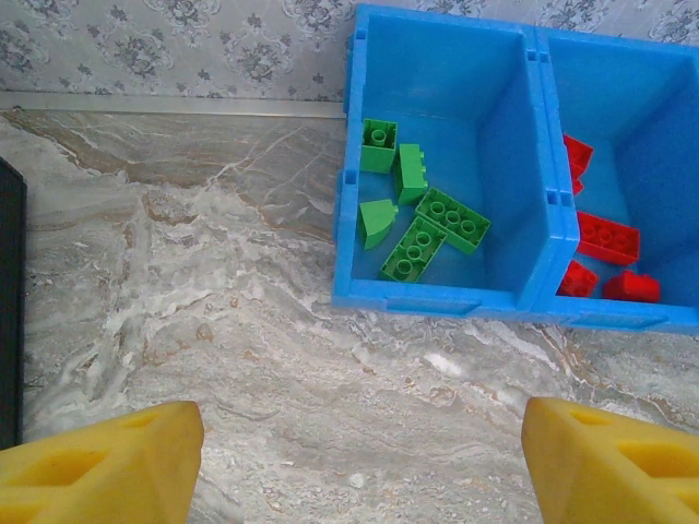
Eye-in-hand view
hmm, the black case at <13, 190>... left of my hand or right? Left.
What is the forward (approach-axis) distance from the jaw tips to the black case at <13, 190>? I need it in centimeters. 27.0 cm.
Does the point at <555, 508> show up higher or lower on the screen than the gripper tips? Lower.
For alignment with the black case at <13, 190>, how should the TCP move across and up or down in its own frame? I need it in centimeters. 28.7 cm to the left, 2.5 cm down.
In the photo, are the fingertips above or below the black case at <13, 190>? Below.
